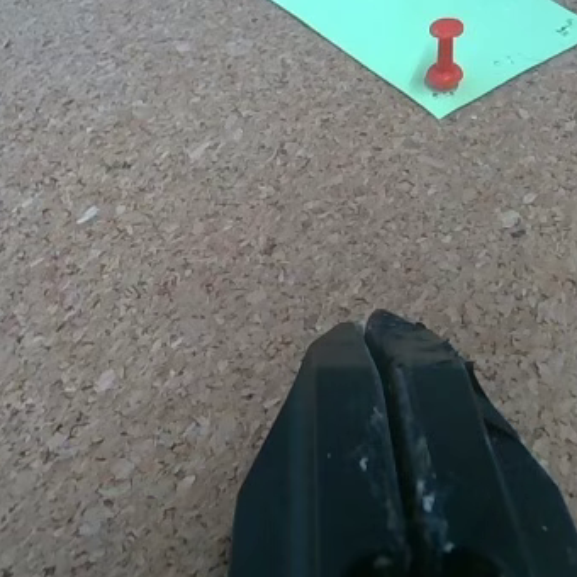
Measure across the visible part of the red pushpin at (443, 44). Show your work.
True size ≈ 1.5 cm
Edges: (443, 17), (443, 92)
Size in pixels = 92 - 17 = 75 px
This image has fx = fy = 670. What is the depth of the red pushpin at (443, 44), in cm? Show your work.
Depth = focal length × true size / size in pixels = 670 × 1.5 / 75 = 13.4 cm
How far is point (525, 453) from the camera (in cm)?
7.2
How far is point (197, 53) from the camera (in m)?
0.15
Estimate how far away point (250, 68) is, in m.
0.15
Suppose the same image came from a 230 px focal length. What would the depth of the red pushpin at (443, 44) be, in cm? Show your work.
Depth = focal length × true size / size in pixels = 230 × 1.5 / 75 = 4.6 cm
